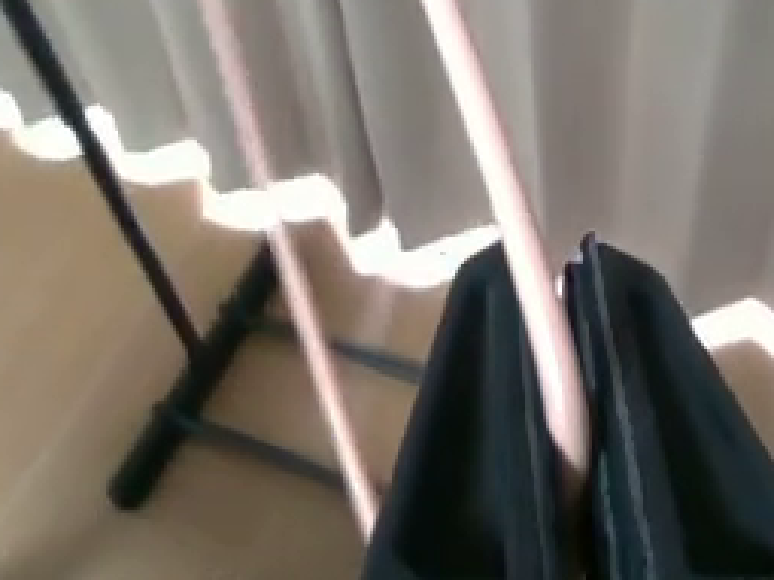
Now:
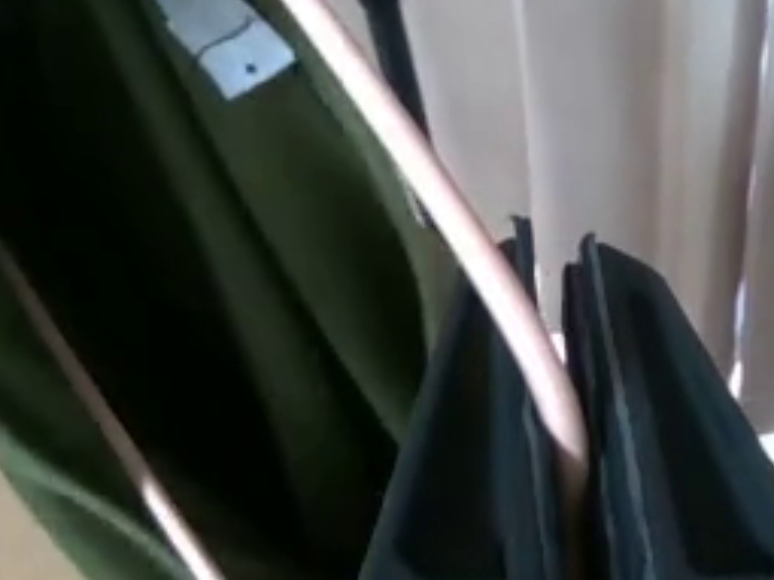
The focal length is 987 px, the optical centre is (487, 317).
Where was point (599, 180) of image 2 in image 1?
[209, 9]
